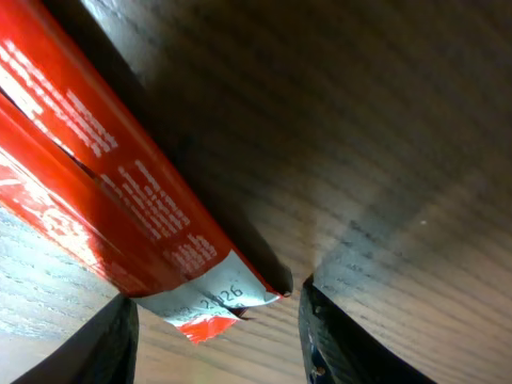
Relative to the gripper's fingertips, the red packet located at (26, 123) is positioned 27 mm left, 59 mm up and 22 mm back.
